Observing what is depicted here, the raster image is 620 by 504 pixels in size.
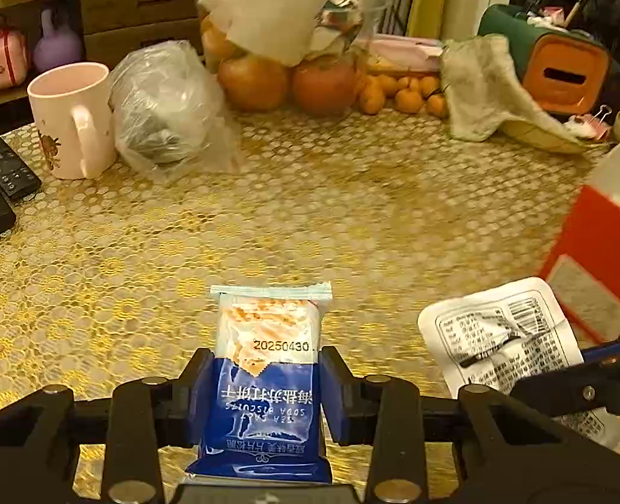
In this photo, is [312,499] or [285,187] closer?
[312,499]

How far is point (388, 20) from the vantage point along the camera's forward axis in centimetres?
158.6

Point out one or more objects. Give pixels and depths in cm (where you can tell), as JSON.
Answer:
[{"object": "pink mug", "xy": [74, 120], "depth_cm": 35.1}, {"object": "crumpled cloth", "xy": [488, 90], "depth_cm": 58.5}, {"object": "clear plastic bag", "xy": [167, 108]}, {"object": "gold patterned table", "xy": [89, 284], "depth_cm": 30.8}]

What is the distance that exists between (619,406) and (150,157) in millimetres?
385

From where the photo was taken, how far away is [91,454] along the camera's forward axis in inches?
8.59

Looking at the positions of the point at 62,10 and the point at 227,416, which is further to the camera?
the point at 62,10

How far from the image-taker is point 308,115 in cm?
52.8

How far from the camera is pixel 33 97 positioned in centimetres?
33.3

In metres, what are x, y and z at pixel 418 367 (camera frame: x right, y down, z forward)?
(0.073, 0.076, 0.289)

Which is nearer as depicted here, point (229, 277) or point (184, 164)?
point (229, 277)

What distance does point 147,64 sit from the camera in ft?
1.324

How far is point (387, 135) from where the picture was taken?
0.516m

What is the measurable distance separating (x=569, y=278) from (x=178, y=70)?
15.89 inches

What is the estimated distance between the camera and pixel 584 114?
2.066ft

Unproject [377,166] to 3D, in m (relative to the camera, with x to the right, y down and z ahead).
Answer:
(0.070, -0.088, 0.462)

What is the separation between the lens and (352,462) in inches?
9.34

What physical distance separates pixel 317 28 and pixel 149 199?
0.257 meters

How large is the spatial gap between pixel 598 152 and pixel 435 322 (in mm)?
576
